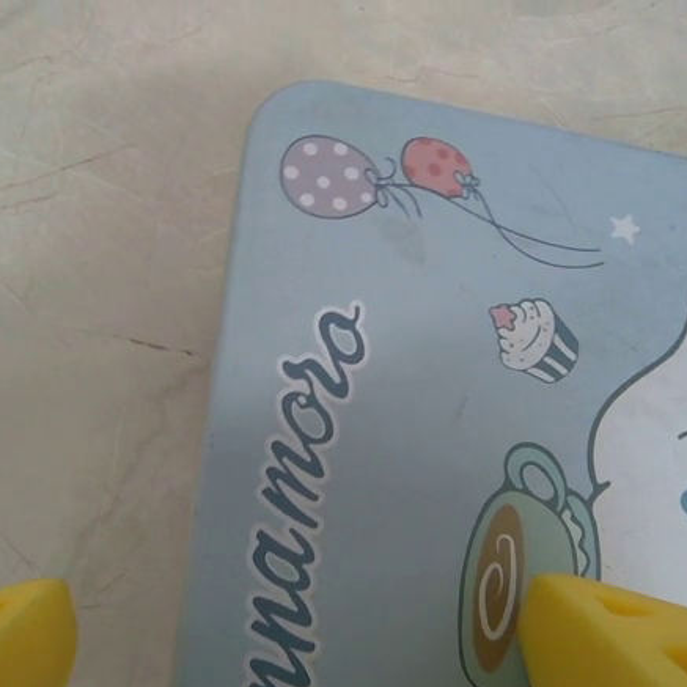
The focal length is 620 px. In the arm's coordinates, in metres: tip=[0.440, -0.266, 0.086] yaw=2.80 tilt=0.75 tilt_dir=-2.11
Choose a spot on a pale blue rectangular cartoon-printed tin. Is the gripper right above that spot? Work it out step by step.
Pale blue rectangular cartoon-printed tin: at (513, 346)
Spot straight below the gripper: (298, 612)
Offset right in the image ≈ 0.035 m
Offset up in the image ≈ 0.042 m
Image right, in the arm's axes = (cos(yaw), sin(yaw)) = (cos(2.80), sin(2.80)) = (-0.942, 0.335)
Image up, in the arm's axes = (-sin(yaw), cos(yaw)) = (-0.335, -0.942)
Move = offset right × image right + offset up × image up = 0.035 × (-0.942, 0.335) + 0.042 × (-0.335, -0.942) = (-0.047, -0.028) m
Target = tip + move = (0.440, -0.266) + (-0.047, -0.028) = (0.393, -0.294) m
Distance to move = √((-0.047)² + (-0.028)²) = 0.055 m
Lined up (within 0.02 m)? 0.055 ≥ 0.02, so no
